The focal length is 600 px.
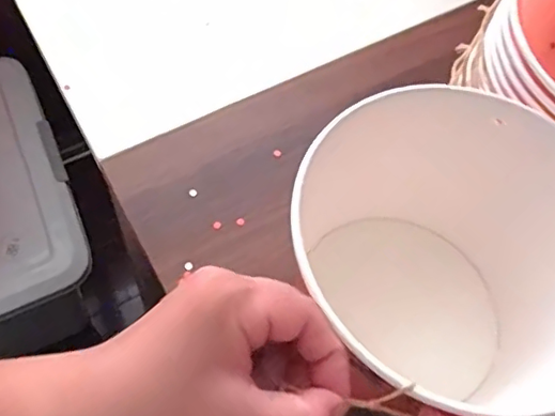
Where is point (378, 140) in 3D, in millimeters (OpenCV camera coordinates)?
(64, -44, 386)

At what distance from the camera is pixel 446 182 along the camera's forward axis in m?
0.385

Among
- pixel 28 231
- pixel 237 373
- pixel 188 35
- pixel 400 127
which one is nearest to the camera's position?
pixel 237 373

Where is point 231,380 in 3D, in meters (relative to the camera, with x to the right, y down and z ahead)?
(-0.018, 0.066, 0.236)

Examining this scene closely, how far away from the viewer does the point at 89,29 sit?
525 mm

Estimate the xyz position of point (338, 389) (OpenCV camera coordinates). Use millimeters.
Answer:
(25, 75, 258)

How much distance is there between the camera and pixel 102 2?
53.0cm

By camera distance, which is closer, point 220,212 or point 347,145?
point 347,145

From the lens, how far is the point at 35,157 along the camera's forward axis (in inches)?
35.42

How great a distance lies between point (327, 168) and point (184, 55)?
19.7 cm

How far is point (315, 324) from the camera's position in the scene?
252mm

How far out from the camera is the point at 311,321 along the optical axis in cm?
25.2

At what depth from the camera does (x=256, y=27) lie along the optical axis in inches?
21.13

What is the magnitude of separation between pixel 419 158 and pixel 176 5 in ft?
0.901

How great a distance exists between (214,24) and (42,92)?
21.52 inches

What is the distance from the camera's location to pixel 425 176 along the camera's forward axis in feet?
1.277

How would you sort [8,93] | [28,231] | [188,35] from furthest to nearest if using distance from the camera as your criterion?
[8,93], [28,231], [188,35]

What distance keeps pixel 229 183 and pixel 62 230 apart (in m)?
0.497

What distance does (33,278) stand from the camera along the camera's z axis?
0.827m

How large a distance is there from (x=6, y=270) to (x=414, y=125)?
66.3 cm

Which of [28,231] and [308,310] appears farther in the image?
[28,231]

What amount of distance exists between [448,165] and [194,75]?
0.235 m
